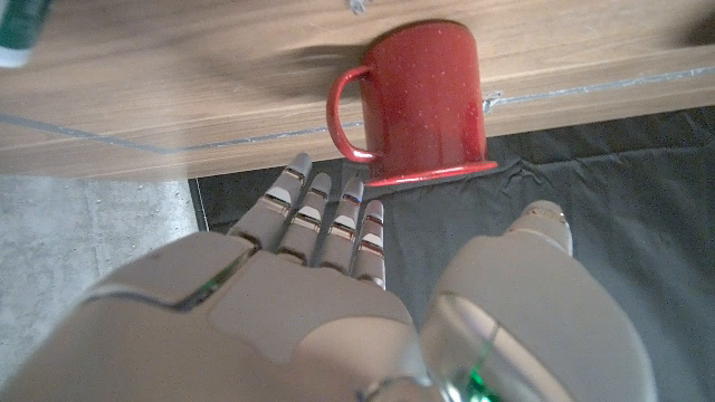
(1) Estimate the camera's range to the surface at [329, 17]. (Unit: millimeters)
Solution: 126 mm
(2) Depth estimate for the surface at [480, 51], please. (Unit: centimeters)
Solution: 18 cm
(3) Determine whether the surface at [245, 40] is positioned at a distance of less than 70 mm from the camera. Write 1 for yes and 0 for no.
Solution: 0
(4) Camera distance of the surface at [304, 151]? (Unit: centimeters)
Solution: 45 cm
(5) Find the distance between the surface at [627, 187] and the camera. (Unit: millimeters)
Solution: 562 mm
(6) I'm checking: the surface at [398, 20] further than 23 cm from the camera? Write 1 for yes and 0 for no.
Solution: 0
